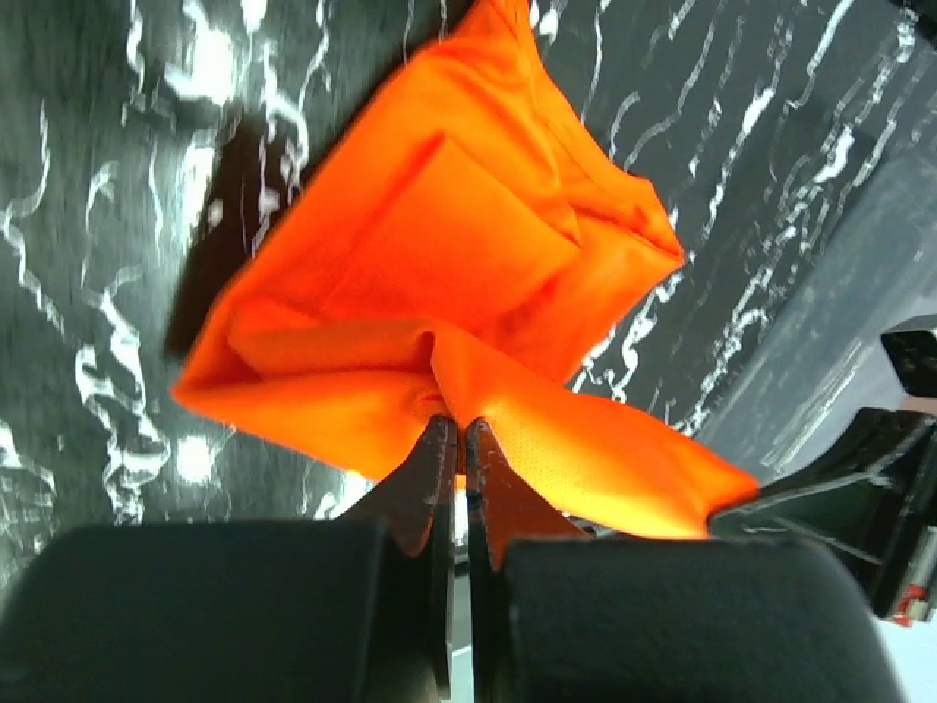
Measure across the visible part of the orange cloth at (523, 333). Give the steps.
Actual span ≈ 25.9 cm
Opposite edges: (318, 174), (738, 500)
Apparent span = √((738 - 318)² + (500 - 174)²) = 532 px
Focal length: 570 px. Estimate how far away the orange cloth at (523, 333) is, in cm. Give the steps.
Depth = focal length · actual span / apparent span = 570 · 25.9 / 532 = 27.8 cm
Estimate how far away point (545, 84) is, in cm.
26.3
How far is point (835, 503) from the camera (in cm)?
28.3
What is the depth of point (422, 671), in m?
0.063
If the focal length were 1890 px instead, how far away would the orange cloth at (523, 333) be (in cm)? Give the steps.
Depth = focal length · actual span / apparent span = 1890 · 25.9 / 532 = 92.0 cm
